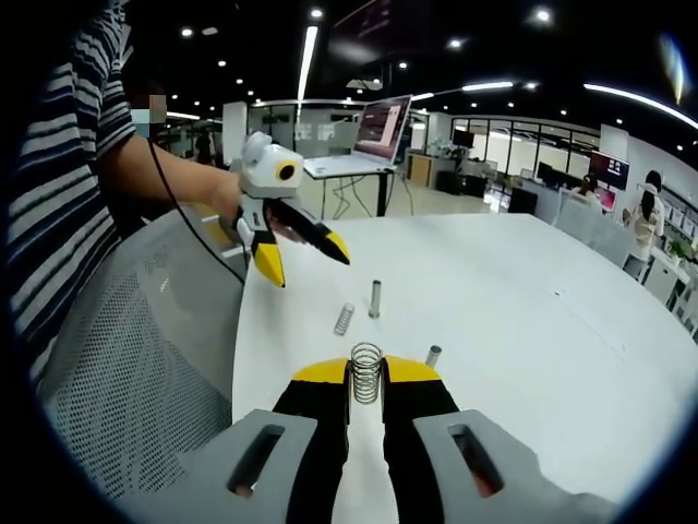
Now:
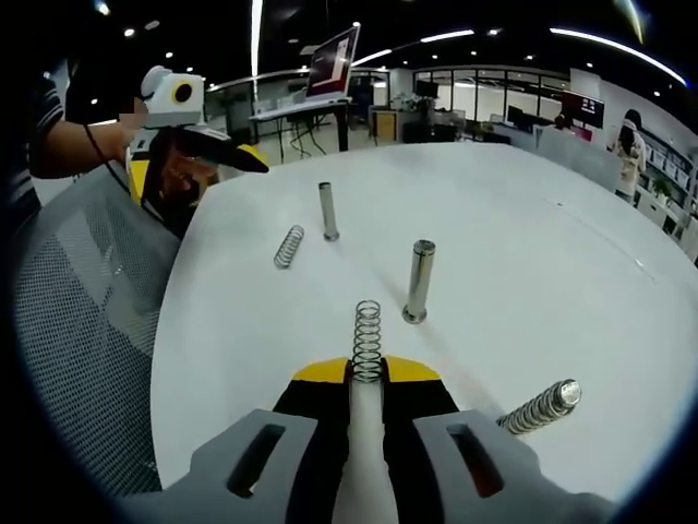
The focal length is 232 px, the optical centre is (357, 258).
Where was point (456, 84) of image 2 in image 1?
[491, 134]
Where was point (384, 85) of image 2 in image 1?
[423, 127]
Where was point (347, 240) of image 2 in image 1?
[384, 318]
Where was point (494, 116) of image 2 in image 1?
[525, 171]
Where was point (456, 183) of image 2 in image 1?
[473, 270]
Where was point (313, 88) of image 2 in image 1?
[361, 145]
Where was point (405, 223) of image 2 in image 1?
[427, 310]
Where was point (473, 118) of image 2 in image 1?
[505, 170]
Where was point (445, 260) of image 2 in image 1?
[449, 345]
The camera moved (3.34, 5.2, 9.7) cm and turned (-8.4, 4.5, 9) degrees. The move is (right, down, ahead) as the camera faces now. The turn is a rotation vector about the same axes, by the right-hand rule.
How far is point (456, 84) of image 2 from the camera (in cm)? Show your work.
In image 1: (491, 134)
Lens distortion: too large to triangulate
Estimated depth: about 406.0 cm
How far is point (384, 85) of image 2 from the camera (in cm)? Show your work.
In image 1: (423, 127)
Lens distortion: too large to triangulate
Estimated depth: about 460.9 cm
